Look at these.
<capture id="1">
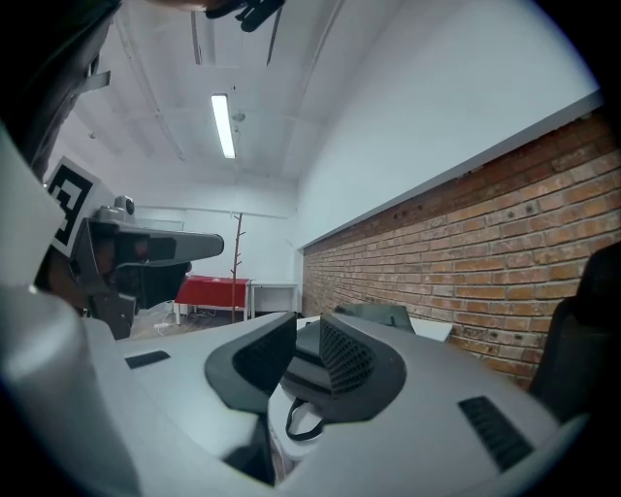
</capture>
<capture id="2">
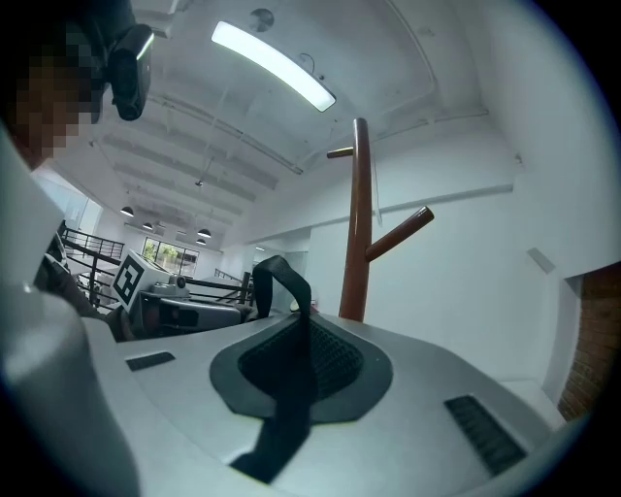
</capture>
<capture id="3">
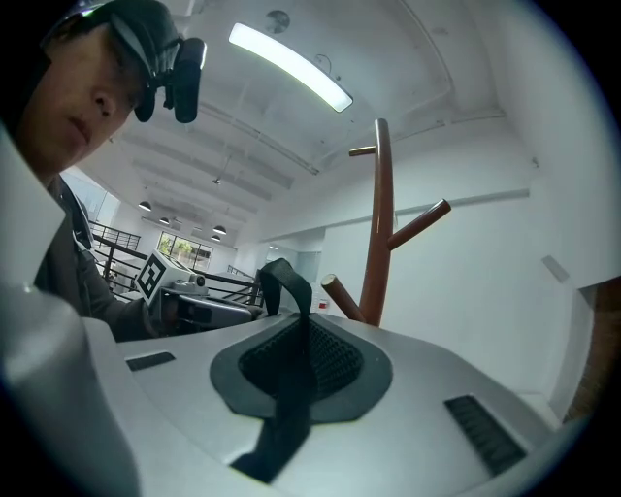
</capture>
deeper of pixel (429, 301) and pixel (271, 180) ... pixel (271, 180)
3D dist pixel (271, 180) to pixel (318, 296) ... 3.02 m
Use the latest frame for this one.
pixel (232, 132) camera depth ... 2.28 m
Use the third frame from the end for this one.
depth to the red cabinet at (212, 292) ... 1.96 m
